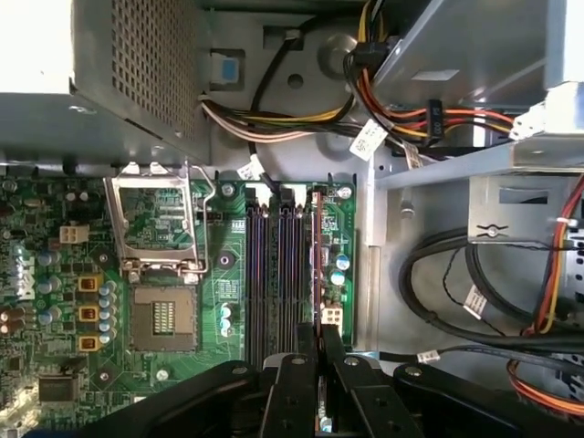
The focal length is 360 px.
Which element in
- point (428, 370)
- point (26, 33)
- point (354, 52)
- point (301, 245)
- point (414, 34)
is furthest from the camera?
point (301, 245)

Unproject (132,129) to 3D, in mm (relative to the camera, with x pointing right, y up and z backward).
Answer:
(-53, 31, -119)

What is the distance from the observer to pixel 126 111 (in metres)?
0.107

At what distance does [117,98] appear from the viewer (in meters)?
0.100

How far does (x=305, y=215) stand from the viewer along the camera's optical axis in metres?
0.221

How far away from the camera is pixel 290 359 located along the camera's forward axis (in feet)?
0.392

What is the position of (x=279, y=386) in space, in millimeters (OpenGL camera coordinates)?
(-4, -44, -96)

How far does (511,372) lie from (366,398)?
0.614 feet

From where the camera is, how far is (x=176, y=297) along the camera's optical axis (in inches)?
8.79

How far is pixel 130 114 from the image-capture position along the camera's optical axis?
11.0 cm

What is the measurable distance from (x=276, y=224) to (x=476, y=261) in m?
0.122

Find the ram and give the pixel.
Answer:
(318, 265)

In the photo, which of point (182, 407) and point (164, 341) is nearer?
point (182, 407)

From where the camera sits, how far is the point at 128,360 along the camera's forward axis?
8.91 inches

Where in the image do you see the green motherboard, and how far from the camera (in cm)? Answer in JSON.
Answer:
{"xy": [55, 301], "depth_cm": 22.3}

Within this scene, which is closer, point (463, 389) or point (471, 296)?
point (463, 389)

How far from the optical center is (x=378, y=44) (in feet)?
0.526

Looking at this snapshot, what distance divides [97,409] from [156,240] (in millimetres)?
116

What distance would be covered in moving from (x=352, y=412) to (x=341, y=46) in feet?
0.708
